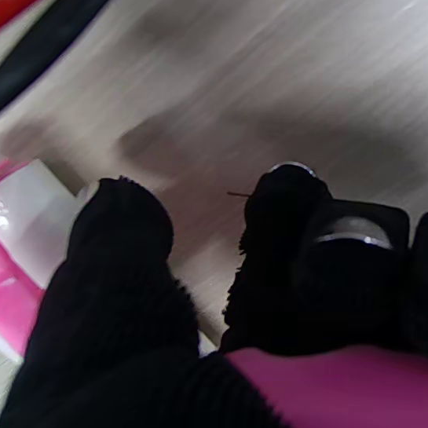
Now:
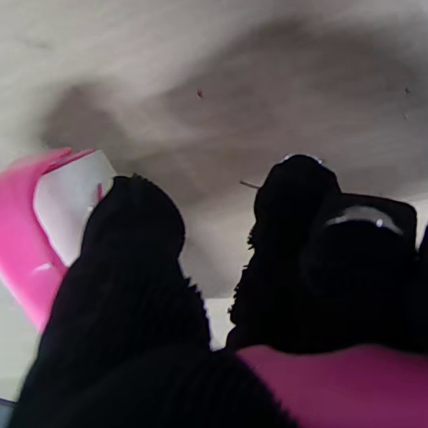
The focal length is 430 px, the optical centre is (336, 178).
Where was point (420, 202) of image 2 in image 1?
out of view
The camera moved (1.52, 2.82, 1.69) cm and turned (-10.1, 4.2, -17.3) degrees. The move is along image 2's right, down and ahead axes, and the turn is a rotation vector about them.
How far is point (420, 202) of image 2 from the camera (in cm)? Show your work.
Same point in image 1: out of view, so can't triangulate
Depth ≈ 16.3 cm
